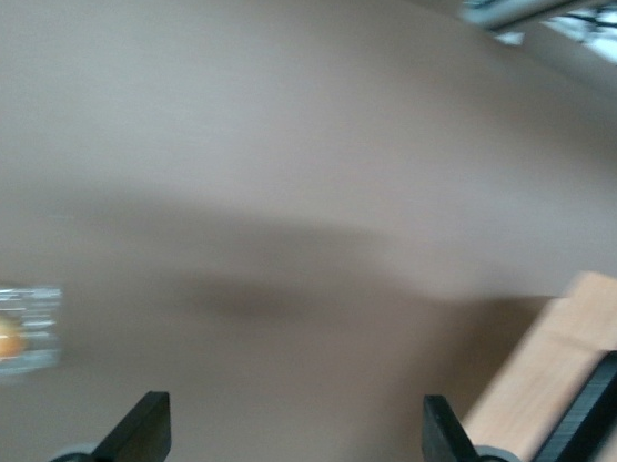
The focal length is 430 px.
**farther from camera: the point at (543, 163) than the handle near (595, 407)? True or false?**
True

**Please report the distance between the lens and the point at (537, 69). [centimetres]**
50.8 cm

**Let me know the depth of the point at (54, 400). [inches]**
17.0 in

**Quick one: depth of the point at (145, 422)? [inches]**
5.0 in

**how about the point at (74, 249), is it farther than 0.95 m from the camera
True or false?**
False

